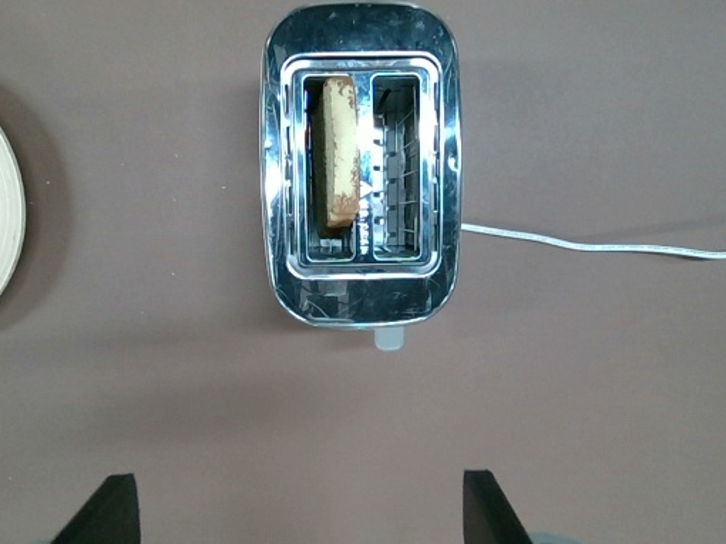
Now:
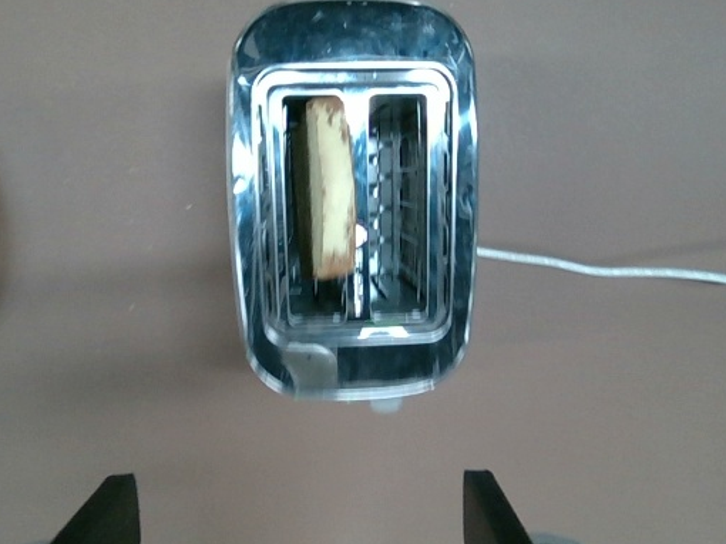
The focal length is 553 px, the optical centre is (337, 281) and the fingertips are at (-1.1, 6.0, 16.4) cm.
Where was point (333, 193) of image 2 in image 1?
[343, 147]
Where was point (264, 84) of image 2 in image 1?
[289, 68]
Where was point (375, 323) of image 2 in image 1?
[377, 261]
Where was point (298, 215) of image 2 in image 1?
[316, 185]
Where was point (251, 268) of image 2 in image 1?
[276, 214]
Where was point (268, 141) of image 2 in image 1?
[292, 115]
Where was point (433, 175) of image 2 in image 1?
[425, 142]
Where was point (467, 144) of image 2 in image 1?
[452, 115]
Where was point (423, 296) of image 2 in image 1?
[419, 246]
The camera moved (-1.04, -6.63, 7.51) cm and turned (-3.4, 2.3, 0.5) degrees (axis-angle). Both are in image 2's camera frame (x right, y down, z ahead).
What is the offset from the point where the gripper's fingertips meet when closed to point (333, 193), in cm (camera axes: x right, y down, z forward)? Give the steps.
In image 1: (343, 147)
Lens distortion: small
Without the rotation = (343, 147) rotated by (3.4, -2.3, -0.5) degrees = (319, 112)
Parallax in y = 112 - 193 = -81 px
Pixels from centre = 112 - 281 = -169 px
Depth = (focal length * move down - pixels from centre * move ahead) / parallax = (553 * (-6.63) - (-169) * 7.51) / (-81) = (-3666.39 - (-1269.19)) / (-81) = -2397.2 / (-81) = 29.6 cm
Right of the camera = (x - centre x) * depth / focal length = (333 - 337) * 29.6 / 553 = -0.2 cm
Down from the camera = (y - centre y) * depth / focal length = (193 - 281) * 29.6 / 553 = -4.7 cm
From the fingertips = (right, down, depth) - fingertips = (-0.2, -4.7, 29.6) - (-1.1, 6.0, 16.4) = (0.9, -10.7, 13.2) cm
Would the fingertips close on that exact spot? no
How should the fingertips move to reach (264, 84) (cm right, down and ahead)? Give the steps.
In image 1: (289, 68)
Lens distortion: small
Without the rotation = (289, 68) rotated by (3.4, -2.3, -0.5) degrees = (263, 29)
Parallax in y = 29 - 84 = -55 px
Pixels from centre = 29 - 281 = -252 px
Depth = (focal length * move down - pixels from centre * move ahead) / parallax = (553 * (-6.63) - (-252) * 7.51) / (-55) = (-3666.39 - (-1892.52)) / (-55) = -1773.87 / (-55) = 32.3 cm
Right of the camera = (x - centre x) * depth / focal length = (264 - 337) * 32.3 / 553 = -4.3 cm
Down from the camera = (y - centre y) * depth / focal length = (84 - 281) * 32.3 / 553 = -11.5 cm
From the fingertips = (right, down, depth) - fingertips = (-4.3, -11.5, 32.3) - (-1.1, 6.0, 16.4) = (-3.2, -17.5, 15.9) cm
Would the fingertips close on that exact spot? no
